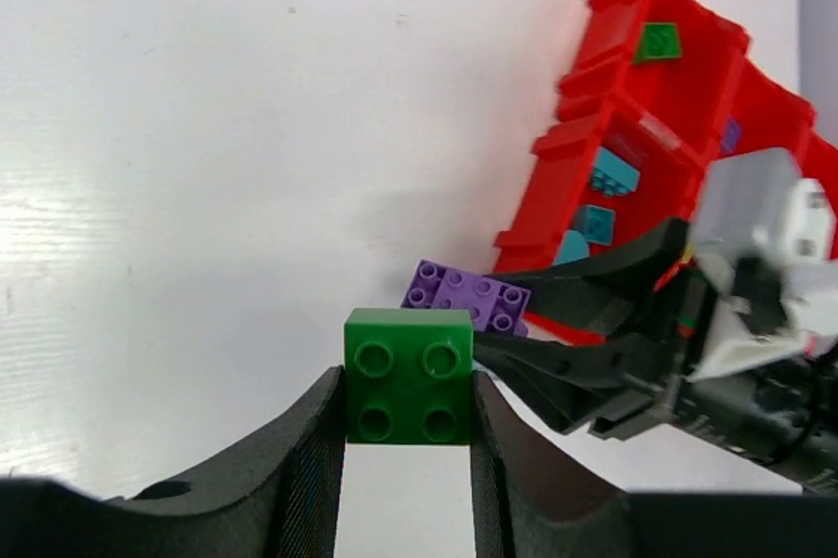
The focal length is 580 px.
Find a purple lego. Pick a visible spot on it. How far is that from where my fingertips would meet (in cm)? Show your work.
Where the fingertips would meet: pixel (409, 378), depth ≈ 14.9 cm
Purple lego: pixel (496, 304), depth ≈ 31.4 cm
Forward = object depth − fingertip depth = 31.4 − 14.9 = 16.5 cm
Right of the fingertips ≈ 4.0 cm
Down from the fingertips ≈ -2.0 cm
Distance = √(forward² + right² + down²) = √(16.5² + 4.0² + (-2.0)²) = 17.1 cm
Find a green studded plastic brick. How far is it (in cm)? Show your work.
Location: (410, 357)
Edges: (408, 310), (408, 444)
Size in pixels = 444 − 310 = 134 px
True size ≈ 3.3 cm
Distance from the camera = focal length × true size / size in pixels = 580 × 3.3 / 134 = 14.3 cm
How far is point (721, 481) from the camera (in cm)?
65.9
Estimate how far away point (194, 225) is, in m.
0.376
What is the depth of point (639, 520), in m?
0.040
